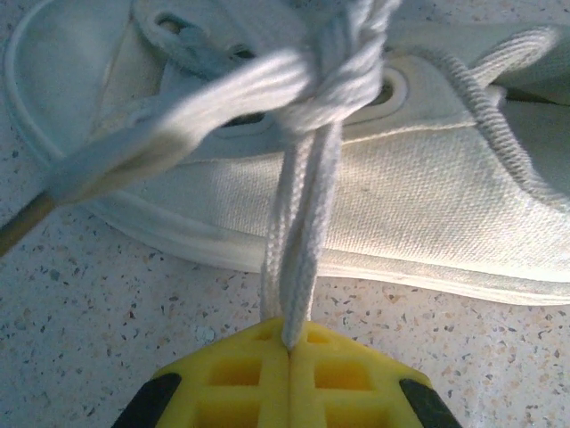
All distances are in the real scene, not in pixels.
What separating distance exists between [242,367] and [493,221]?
0.211 ft

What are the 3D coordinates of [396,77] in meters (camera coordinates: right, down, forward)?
(0.025, -0.030, 0.076)

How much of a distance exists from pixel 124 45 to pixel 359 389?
12.4cm

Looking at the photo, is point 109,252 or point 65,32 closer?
point 65,32

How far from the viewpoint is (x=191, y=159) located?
10.6 centimetres

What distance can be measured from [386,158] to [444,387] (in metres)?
0.106

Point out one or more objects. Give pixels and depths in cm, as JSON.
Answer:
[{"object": "knot", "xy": [344, 71], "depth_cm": 6.7}]

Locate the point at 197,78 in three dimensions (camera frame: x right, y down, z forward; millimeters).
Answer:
(-27, -42, 107)

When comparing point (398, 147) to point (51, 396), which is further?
point (51, 396)

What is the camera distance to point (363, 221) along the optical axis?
95 millimetres

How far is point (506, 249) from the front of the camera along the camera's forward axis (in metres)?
0.085

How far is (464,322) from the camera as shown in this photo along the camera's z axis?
140 mm

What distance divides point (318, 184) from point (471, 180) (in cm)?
3.4

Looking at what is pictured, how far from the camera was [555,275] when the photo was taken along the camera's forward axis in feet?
0.309

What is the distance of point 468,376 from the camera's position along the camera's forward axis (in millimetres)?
136

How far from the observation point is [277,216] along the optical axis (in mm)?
81

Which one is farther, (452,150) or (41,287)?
(41,287)

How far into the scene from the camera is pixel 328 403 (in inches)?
2.26
